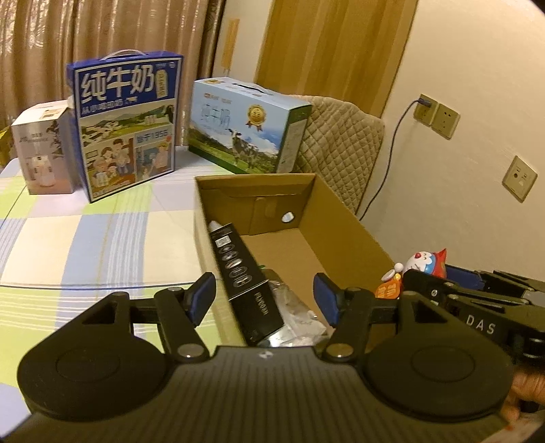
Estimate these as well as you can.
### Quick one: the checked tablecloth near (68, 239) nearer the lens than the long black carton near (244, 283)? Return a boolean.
False

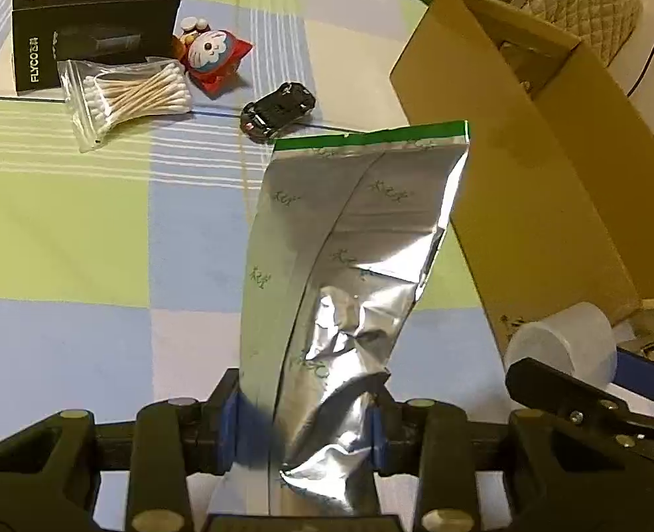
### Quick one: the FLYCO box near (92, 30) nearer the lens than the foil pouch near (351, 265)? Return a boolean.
False

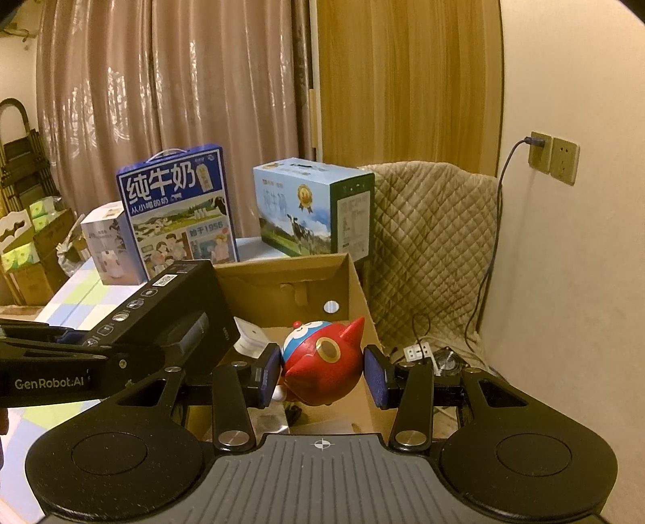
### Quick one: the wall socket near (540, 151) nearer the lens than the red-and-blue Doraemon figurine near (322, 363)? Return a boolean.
False

